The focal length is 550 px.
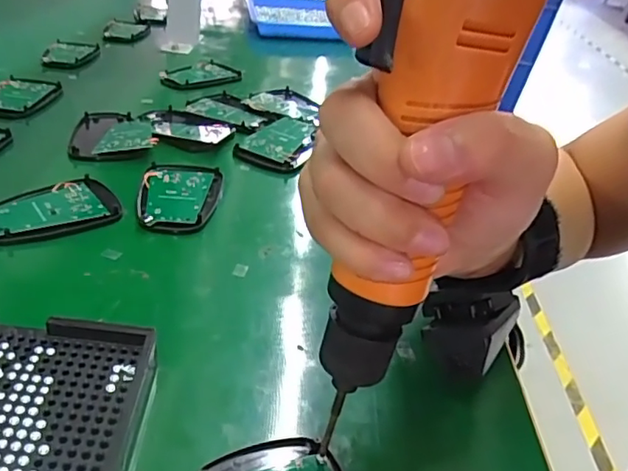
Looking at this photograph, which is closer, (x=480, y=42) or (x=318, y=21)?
(x=480, y=42)

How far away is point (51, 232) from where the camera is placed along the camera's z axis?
1.171 feet

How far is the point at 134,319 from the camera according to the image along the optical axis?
307mm

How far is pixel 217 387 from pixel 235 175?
235 mm

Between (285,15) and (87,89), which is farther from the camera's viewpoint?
(285,15)

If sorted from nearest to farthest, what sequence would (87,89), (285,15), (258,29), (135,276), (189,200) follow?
1. (135,276)
2. (189,200)
3. (87,89)
4. (258,29)
5. (285,15)

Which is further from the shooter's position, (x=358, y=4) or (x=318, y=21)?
(x=318, y=21)

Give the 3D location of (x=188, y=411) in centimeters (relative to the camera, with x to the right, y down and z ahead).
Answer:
(-6.1, 8.5, 26.0)

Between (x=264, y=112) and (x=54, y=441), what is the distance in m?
0.426

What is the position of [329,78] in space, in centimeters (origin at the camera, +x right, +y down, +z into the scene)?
(1.8, -21.6, 76.7)

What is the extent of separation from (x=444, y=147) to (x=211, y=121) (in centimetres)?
42.0

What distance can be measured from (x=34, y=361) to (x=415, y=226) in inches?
7.67

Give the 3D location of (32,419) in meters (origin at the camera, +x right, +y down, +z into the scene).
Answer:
(-0.123, 0.081, 0.224)

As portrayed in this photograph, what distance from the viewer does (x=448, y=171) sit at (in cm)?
15.8

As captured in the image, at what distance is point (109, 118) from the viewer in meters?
0.528

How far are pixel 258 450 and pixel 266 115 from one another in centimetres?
39.8

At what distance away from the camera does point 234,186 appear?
0.457 m

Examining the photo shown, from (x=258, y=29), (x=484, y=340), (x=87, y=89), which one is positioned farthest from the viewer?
(x=258, y=29)

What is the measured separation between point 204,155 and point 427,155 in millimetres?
354

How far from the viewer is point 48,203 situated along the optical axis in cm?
37.7

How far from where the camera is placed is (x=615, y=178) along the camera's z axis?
1.124 feet

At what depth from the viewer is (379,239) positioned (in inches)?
6.86

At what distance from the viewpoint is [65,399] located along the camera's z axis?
23.7 cm
